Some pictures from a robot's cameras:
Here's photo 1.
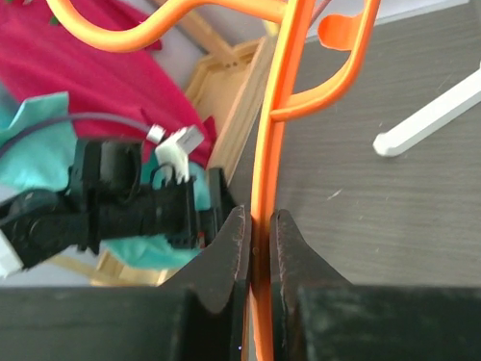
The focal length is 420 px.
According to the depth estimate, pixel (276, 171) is 128 mm from the camera.
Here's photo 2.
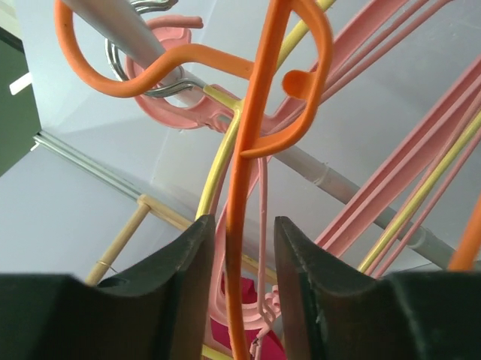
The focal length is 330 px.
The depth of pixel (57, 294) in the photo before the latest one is 36 mm.
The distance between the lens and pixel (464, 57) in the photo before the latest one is 542 mm.
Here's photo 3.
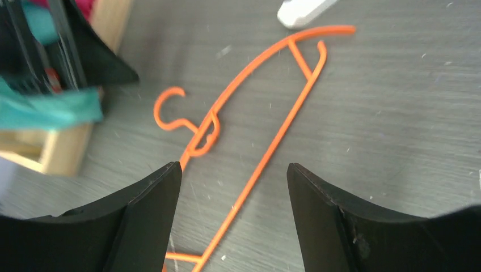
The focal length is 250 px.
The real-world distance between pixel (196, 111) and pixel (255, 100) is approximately 88 mm.
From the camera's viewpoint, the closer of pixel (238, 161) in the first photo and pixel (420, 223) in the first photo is pixel (420, 223) in the first photo.
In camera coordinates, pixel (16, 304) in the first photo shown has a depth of 35 mm.
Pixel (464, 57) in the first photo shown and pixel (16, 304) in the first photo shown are 628 mm apart.
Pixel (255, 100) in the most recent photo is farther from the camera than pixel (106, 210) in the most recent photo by 235 mm.
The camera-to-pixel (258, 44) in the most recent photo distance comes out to 328 mm.
